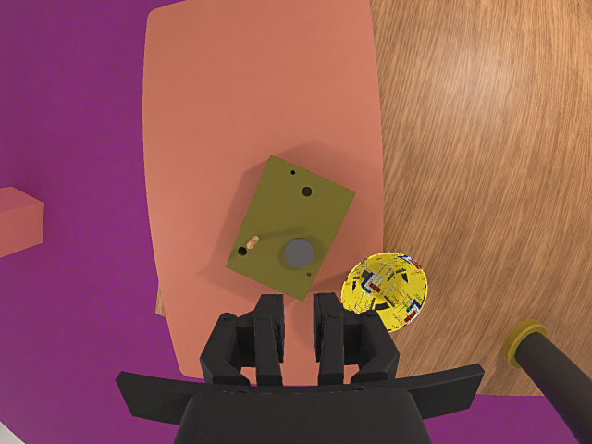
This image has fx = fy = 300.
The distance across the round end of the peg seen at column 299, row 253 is 34 mm.
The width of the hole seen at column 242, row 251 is 11 mm.
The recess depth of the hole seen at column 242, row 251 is 18 mm.
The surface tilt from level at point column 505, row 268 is 0 degrees.
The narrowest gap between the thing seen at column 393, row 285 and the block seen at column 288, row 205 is 34 mm.
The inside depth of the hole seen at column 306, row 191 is 13 mm.
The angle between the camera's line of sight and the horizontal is 79 degrees.
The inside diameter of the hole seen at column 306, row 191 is 11 mm.
